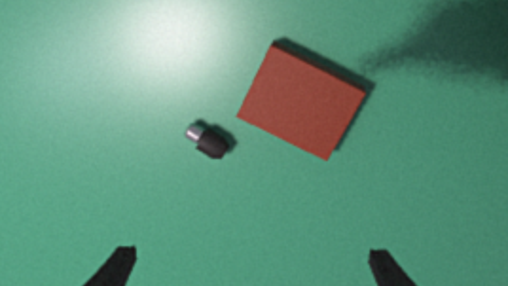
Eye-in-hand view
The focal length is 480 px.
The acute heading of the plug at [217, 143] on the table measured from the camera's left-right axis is 32°.
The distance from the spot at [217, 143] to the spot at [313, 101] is 0.08 m.
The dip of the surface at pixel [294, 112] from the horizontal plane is 0°.
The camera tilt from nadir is 23°.
